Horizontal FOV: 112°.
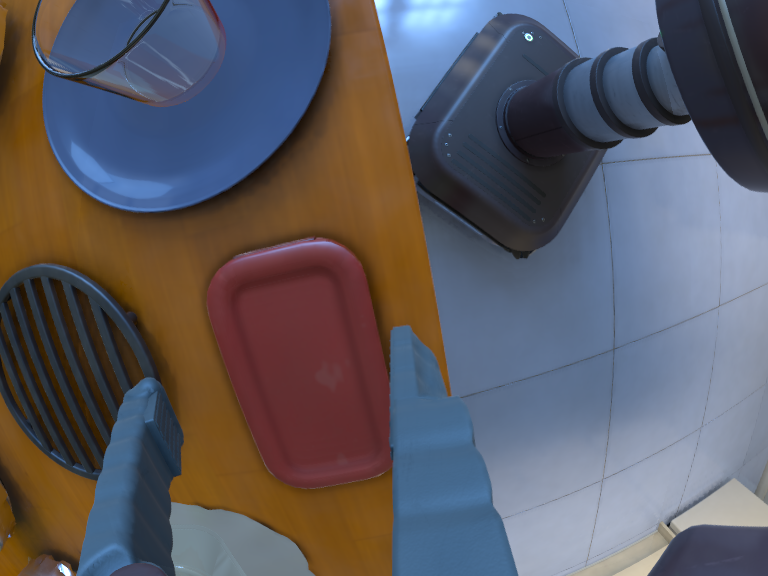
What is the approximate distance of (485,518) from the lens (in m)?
0.07

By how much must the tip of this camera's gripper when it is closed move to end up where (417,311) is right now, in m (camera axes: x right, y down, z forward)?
(0.015, -0.021, 0.056)

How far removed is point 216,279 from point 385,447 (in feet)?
0.50

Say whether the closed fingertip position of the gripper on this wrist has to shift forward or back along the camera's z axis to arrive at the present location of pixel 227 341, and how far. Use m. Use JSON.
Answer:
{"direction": "forward", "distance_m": 0.030}

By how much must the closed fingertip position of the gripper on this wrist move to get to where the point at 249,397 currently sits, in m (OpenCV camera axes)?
(-0.090, 0.033, 0.040)

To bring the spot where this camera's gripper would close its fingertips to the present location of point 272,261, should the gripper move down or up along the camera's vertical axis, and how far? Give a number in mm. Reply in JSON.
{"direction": "up", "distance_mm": 51}

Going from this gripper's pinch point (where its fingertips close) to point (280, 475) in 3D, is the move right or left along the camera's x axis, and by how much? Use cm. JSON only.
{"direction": "left", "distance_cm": 7.8}

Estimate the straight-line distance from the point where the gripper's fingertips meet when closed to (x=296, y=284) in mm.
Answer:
75

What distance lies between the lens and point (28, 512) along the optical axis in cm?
25.6

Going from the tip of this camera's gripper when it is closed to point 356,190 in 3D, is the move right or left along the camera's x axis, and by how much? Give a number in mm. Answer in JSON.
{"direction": "left", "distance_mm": 22}

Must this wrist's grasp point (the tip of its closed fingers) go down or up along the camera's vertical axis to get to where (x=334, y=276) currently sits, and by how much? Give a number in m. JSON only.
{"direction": "up", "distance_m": 0.043}

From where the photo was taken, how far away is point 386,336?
0.813 ft

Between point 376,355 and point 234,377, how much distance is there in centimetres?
9.0

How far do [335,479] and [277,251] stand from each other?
0.528ft

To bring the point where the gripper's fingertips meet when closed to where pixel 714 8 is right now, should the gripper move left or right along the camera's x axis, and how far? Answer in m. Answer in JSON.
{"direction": "right", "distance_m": 0.244}

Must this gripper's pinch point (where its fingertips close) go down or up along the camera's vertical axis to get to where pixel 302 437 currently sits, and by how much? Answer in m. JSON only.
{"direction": "down", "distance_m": 0.064}

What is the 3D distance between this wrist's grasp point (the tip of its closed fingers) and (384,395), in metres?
0.06

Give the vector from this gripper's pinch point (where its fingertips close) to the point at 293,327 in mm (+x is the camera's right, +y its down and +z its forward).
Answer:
(-59, -13, 37)

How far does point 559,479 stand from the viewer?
1.25 metres

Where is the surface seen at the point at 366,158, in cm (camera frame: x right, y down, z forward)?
(-1.0, -7.6, 22.2)
